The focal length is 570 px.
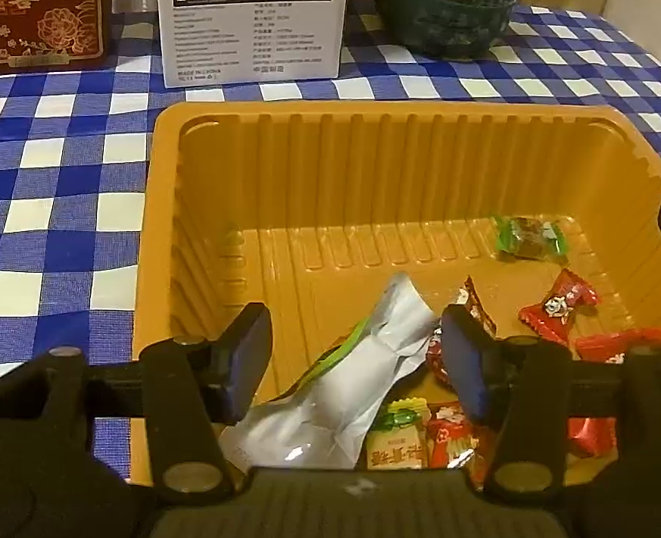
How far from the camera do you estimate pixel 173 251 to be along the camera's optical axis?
0.208 meters

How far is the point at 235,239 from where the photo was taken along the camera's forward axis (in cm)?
29.9

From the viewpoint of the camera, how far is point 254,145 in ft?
0.911

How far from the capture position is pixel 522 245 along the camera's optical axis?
30.4cm

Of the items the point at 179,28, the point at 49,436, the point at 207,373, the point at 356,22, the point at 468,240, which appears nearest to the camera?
the point at 49,436

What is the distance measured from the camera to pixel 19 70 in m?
0.370

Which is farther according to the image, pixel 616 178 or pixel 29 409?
pixel 616 178

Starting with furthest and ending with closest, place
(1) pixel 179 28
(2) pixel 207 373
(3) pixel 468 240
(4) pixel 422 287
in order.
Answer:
(1) pixel 179 28
(3) pixel 468 240
(4) pixel 422 287
(2) pixel 207 373

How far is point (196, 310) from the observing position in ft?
0.735

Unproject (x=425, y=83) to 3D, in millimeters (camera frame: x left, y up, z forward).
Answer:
(-75, 146, 426)

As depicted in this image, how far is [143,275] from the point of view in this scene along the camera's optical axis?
0.645 feet

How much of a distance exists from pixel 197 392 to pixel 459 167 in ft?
0.823

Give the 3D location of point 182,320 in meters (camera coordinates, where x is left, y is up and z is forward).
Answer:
(0.054, -0.020, 0.201)

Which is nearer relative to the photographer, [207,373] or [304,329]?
[207,373]

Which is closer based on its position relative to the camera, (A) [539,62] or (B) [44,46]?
(B) [44,46]

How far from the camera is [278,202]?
0.300 meters

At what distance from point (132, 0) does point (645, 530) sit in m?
0.529

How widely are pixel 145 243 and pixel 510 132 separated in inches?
8.10

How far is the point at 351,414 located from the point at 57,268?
0.165 metres

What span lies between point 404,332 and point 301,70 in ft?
0.802

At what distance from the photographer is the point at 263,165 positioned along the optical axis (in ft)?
0.936

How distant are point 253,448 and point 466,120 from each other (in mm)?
199

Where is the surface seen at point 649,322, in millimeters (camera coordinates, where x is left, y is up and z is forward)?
(-175, -36, 278)
